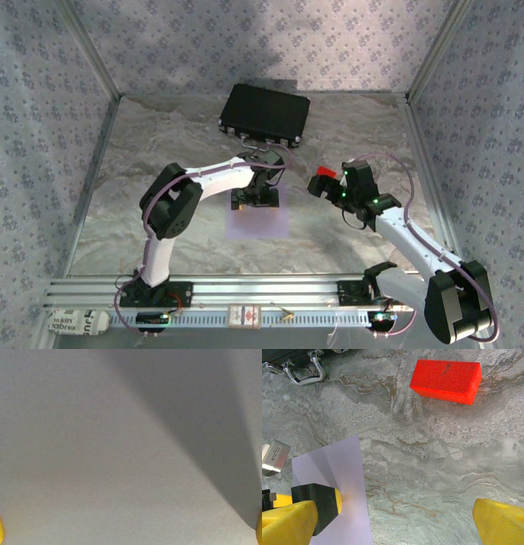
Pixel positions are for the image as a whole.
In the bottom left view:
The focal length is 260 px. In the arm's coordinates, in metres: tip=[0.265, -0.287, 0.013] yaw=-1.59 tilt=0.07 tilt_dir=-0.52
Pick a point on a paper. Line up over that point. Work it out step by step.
Paper: at (105, 398)
Going straight down, the gripper lands at: (125, 524)
Gap right in the image ≈ -0.005 m
Gap up in the image ≈ 0.047 m
Image right, in the arm's axes = (cos(yaw), sin(yaw)) = (cos(-1.59), sin(-1.59)) = (-0.019, -1.000)
Image up, in the arm's axes = (-sin(yaw), cos(yaw)) = (1.000, -0.019)
Move = gap right · image right + gap up · image up = -0.005 · (-0.019, -1.000) + 0.047 · (1.000, -0.019) = (0.047, 0.004) m
Goal = tip + move = (0.265, -0.287) + (0.047, 0.004) = (0.312, -0.283) m
Length of the move = √(0.047² + 0.004²) = 0.047 m
Lined up to begin with (within 0.02 m)? 0.047 ≥ 0.02, so no
